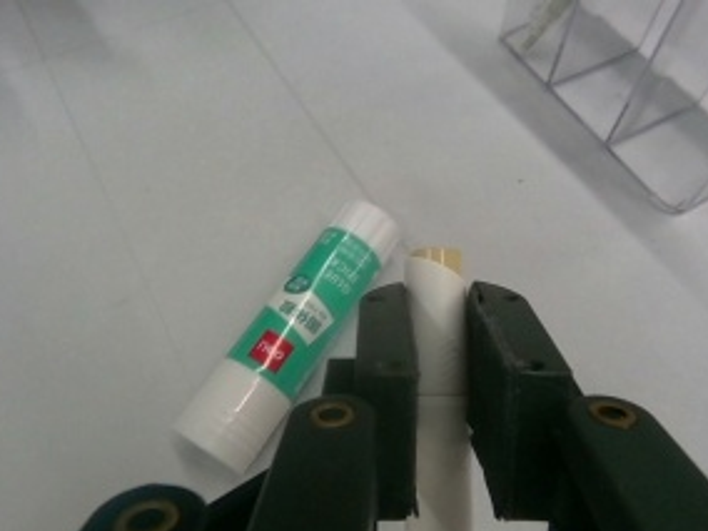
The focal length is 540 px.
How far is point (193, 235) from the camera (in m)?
0.211
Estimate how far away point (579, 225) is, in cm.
21.8
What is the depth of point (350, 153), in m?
0.233
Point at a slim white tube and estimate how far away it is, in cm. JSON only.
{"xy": [440, 529], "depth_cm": 8.5}
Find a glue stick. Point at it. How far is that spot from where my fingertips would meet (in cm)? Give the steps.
Where the fingertips would meet: pixel (433, 330), depth ≈ 11.2 cm
Glue stick: pixel (235, 412), depth ≈ 15.4 cm
Ahead = object depth − fingertip depth = 15.4 − 11.2 = 4.2 cm
Right of the fingertips ≈ -5.3 cm
Down from the fingertips ≈ 2.6 cm
Straight-line distance = √(ahead² + right² + down²) = √(4.2² + (-5.3)² + 2.6²) = 7.2 cm
